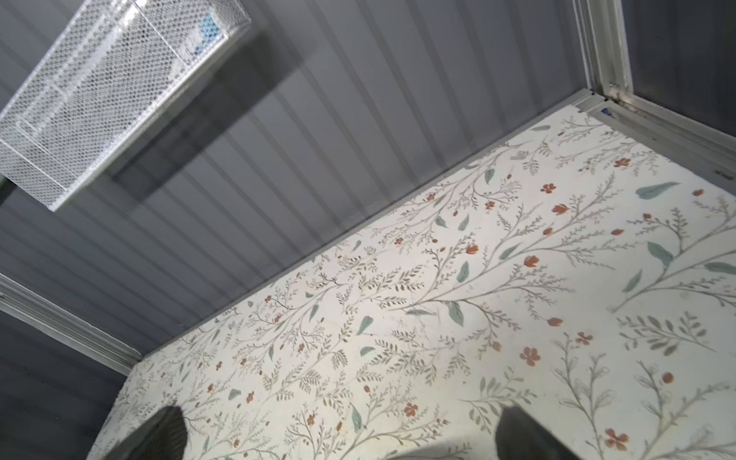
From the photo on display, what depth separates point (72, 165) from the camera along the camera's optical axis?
1.355 ft

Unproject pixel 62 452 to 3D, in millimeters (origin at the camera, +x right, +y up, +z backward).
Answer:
(-681, -465, -641)

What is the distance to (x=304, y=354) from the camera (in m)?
0.479

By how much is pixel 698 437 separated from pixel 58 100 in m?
0.694

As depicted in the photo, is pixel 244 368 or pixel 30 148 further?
pixel 244 368

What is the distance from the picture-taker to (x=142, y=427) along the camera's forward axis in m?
0.075

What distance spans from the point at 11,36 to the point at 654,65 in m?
0.886

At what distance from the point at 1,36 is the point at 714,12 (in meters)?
0.871

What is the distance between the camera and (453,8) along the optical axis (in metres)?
0.471

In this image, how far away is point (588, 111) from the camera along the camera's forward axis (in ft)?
1.598

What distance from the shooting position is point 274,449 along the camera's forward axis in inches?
15.49

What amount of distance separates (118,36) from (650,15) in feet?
2.075

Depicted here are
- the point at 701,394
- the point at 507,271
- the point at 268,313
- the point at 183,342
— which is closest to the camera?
the point at 701,394

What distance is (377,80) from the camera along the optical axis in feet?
1.683

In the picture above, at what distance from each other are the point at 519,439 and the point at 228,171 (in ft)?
1.945

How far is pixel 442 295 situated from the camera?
0.413 m

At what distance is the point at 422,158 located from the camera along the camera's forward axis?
59.6 cm

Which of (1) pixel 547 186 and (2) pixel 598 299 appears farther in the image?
(1) pixel 547 186

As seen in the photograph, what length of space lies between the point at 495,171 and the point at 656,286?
0.253m

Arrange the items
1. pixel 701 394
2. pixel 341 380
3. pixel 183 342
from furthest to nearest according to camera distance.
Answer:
pixel 183 342
pixel 341 380
pixel 701 394

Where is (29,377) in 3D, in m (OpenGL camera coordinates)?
(-0.764, -0.313, -0.649)

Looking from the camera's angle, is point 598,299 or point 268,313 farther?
point 268,313

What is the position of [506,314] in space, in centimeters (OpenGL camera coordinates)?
(14.5, -8.5, -35.2)
